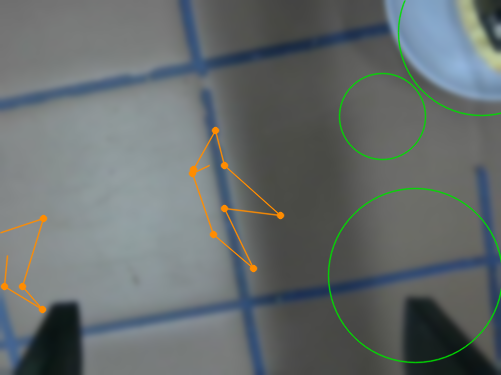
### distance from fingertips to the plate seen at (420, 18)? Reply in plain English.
The separation between the fingertips and the plate seen at (420, 18) measures 388 millimetres.

